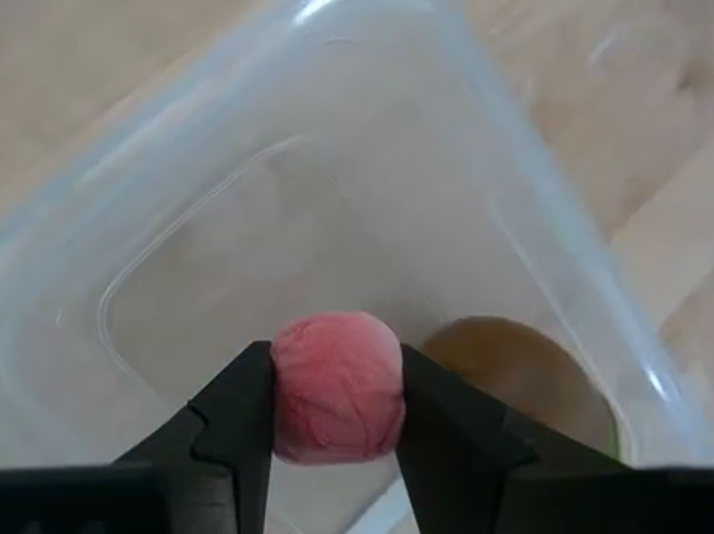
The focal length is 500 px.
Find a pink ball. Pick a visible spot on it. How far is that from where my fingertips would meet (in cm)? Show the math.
Where the fingertips would meet: at (338, 372), depth ≈ 11.0 cm
Pink ball: at (335, 350), depth ≈ 9.1 cm
Forward = object depth − fingertip depth = 9.1 − 11.0 = -1.9 cm
Right of the fingertips ≈ -0.2 cm
Down from the fingertips ≈ -0.7 cm
Total distance = √(forward² + right² + down²) = √((-1.9)² + (-0.2)² + (-0.7)²) = 2.0 cm
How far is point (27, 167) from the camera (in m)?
0.123
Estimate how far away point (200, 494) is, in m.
0.049
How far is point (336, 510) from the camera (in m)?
0.160
